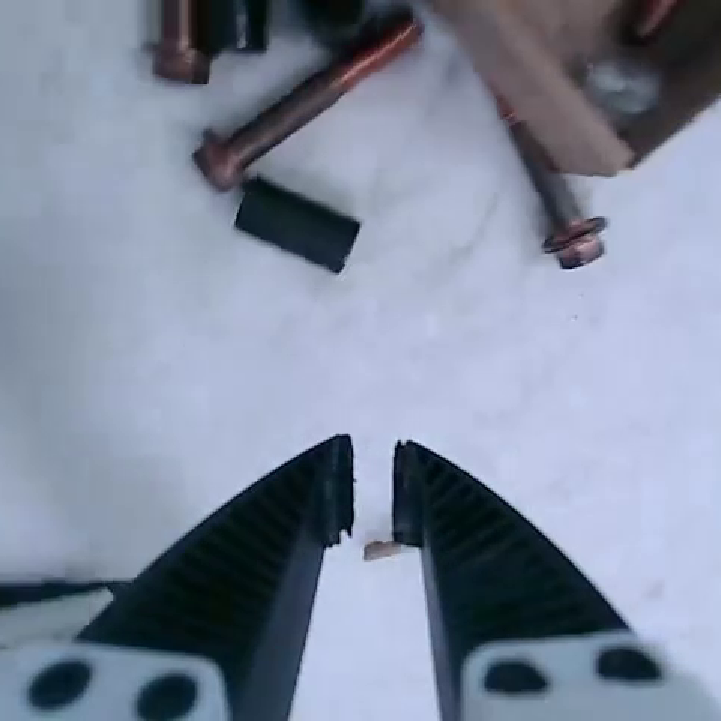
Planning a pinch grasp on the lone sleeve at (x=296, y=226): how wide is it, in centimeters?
1.7
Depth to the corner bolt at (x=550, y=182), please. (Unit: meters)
0.202
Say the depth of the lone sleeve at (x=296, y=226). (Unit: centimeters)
19.7
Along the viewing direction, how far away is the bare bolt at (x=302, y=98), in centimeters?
18.5
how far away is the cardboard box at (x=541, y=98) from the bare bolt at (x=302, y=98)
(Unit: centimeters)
6.5
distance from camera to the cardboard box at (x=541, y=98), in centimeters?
16.3
